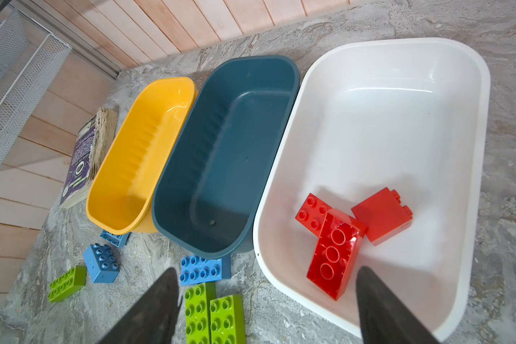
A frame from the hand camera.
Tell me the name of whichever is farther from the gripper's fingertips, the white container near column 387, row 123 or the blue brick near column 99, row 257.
blue brick
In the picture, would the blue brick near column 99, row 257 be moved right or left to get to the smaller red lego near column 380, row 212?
right
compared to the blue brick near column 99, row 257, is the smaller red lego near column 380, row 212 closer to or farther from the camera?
closer
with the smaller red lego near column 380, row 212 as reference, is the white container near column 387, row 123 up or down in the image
up
